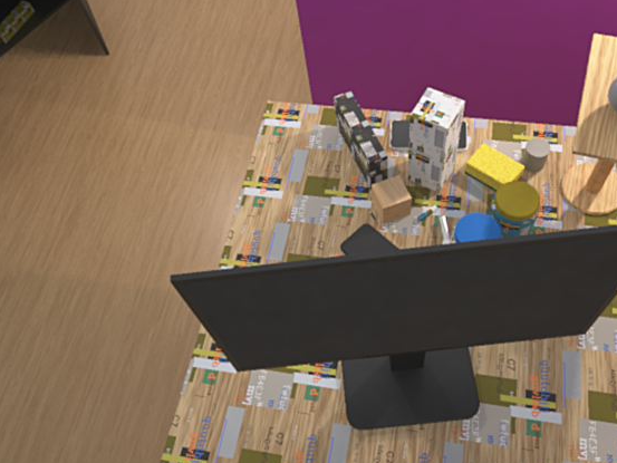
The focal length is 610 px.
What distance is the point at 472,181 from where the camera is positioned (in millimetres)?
1204

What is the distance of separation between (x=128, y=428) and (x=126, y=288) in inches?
16.89

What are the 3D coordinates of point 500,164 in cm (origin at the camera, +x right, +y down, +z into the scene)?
(37.4, -13.0, 117.4)

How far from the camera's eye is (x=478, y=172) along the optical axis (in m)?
1.180

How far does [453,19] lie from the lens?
1495 mm

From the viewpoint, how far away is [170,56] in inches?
93.57

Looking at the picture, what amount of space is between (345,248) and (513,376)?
0.377 metres

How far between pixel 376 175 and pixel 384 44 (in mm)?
579

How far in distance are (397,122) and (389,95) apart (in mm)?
514

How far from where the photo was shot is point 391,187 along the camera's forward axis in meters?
1.150

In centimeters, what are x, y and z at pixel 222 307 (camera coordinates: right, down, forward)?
(-10.1, 9.0, 72.2)

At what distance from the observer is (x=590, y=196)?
45.14 inches

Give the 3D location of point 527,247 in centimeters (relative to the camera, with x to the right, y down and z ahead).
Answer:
(23.3, 1.7, 64.0)

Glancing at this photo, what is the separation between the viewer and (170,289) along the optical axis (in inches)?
73.69

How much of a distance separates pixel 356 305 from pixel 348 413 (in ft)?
1.080

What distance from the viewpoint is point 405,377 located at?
1.015m

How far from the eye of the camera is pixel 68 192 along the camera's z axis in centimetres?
210.3
